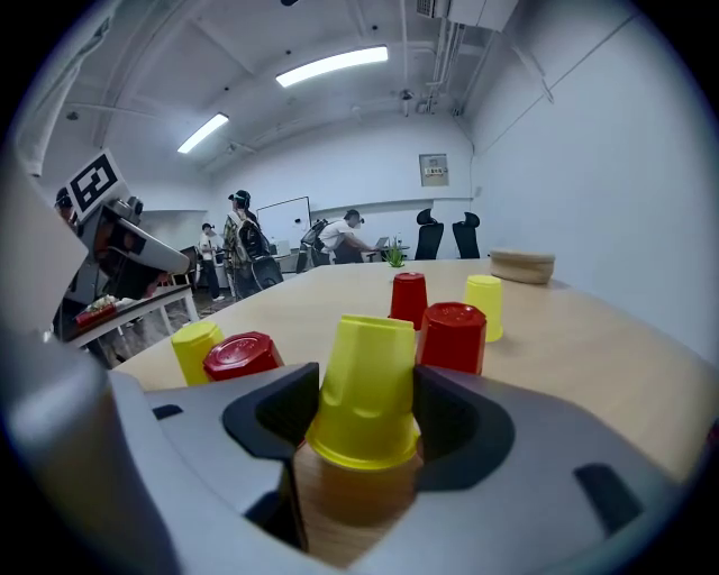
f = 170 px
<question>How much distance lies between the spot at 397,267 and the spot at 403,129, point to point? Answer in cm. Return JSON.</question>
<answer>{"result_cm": 306.3}</answer>
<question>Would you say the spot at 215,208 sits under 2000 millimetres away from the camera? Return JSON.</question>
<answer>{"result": false}</answer>
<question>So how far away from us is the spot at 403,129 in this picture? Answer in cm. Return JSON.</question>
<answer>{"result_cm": 218.4}</answer>
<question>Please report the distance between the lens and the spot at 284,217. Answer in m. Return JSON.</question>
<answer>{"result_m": 2.817}</answer>
